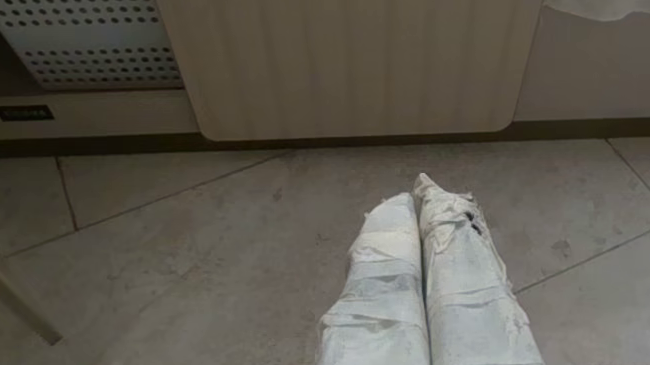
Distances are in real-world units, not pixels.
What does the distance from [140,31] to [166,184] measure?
20.7 centimetres

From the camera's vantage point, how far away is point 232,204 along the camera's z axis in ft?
2.933

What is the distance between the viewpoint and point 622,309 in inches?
29.60

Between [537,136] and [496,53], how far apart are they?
204mm

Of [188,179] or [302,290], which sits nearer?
[302,290]

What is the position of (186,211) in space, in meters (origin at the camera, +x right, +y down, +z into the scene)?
(-0.186, 0.040, 0.893)

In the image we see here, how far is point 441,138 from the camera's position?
3.065 feet

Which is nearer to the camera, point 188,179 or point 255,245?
point 255,245

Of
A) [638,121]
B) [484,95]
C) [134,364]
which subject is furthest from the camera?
[638,121]

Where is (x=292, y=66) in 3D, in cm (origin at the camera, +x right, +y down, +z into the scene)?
(-3.7, -13.7, 78.9)

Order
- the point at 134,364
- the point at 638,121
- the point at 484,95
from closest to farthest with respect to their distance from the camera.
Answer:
1. the point at 134,364
2. the point at 484,95
3. the point at 638,121

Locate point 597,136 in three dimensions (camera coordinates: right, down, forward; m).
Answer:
(0.391, -0.066, 0.912)

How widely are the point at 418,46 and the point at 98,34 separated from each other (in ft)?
1.332

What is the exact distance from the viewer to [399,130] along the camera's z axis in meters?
0.877

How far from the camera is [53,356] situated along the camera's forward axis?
0.779 metres

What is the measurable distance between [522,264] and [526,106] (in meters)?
0.212

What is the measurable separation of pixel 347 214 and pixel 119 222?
308 mm

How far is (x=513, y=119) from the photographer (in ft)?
2.850

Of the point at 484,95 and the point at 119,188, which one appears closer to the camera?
the point at 484,95

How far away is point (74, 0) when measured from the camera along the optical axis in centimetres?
81.0

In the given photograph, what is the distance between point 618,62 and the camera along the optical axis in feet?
2.597

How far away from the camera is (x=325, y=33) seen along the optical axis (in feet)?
2.444

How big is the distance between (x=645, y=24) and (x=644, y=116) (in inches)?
6.87
